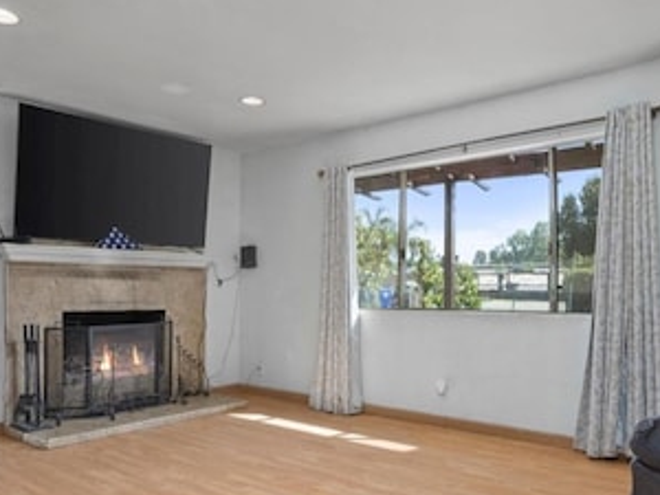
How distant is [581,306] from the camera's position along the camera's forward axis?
397 cm

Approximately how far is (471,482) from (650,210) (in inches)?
78.1

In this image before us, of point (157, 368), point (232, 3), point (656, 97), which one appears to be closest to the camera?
point (232, 3)

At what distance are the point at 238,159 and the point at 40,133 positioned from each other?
2.22 m

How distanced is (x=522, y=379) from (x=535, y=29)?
2326 mm

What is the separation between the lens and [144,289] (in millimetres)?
5341

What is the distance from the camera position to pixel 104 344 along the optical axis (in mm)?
4869

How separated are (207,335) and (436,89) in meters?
3.25

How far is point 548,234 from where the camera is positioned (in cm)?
417

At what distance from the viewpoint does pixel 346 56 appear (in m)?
3.65

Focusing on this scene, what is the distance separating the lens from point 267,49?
11.7ft

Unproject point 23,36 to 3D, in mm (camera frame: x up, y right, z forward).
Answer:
(1159, -1702, 3374)

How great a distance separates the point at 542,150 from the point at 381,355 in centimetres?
208

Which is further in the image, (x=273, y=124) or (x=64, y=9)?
(x=273, y=124)

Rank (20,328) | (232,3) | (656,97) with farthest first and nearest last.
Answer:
(20,328) > (656,97) > (232,3)

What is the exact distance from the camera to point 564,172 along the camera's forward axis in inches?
164

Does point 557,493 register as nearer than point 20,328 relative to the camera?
Yes

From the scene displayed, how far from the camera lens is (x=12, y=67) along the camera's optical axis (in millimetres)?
3846

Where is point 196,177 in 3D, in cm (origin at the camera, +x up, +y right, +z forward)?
(63, -123, 554)

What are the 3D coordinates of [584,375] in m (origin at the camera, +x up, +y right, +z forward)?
(-0.85, 1.68, 3.83)

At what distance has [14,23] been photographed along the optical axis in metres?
3.21

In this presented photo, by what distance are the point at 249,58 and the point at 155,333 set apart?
8.94ft
